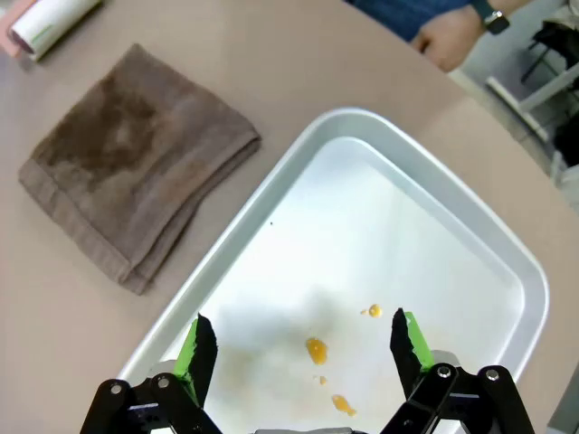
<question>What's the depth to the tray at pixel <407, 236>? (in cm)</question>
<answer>26.2 centimetres</answer>
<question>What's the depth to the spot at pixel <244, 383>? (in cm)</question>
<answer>22.5 centimetres</answer>
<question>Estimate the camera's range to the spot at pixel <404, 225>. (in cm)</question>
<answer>26.3 centimetres</answer>
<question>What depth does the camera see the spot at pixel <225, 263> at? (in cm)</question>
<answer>23.0 centimetres</answer>
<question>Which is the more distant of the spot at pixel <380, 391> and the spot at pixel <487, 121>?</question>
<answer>The spot at pixel <487, 121></answer>
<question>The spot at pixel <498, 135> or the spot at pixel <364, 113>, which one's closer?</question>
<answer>The spot at pixel <364, 113></answer>
